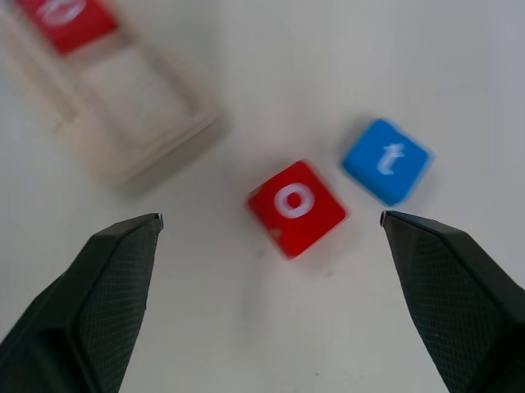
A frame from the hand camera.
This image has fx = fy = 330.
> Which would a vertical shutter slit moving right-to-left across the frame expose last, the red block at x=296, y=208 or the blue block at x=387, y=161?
the red block
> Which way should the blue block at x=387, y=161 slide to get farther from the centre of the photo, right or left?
right
